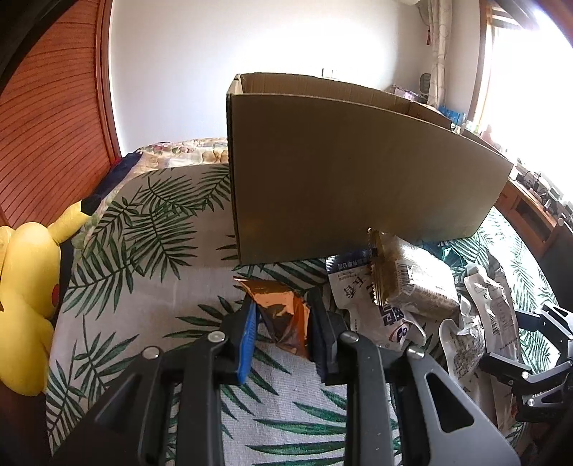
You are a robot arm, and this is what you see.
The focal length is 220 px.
dist the spot at pixel (312, 222) to the spot at pixel (437, 332)?
1. 133 mm 2. 268 mm
Answer: 1
Estimate the distance from the camera to the spot at pixel (108, 143).
1. 1090 mm 2. 1698 mm 3. 699 mm 4. 2646 mm
Answer: 3
Tell me the distance from the viewpoint to the spot at pixel (437, 332).
1. 130 mm 2. 18 mm 3. 35 mm 4. 68 mm
Answer: 1
The spot at pixel (229, 273) or the spot at pixel (192, 155): which one is nearer the camera?
1. the spot at pixel (192, 155) 2. the spot at pixel (229, 273)
Answer: 2
From the camera's point of view, is the spot at pixel (312, 222) more than 80 mm away?
1. Yes 2. No
Answer: 1
Distance of the spot at pixel (214, 96) from camera < 3000 mm?
1. No 2. Yes
Answer: 2
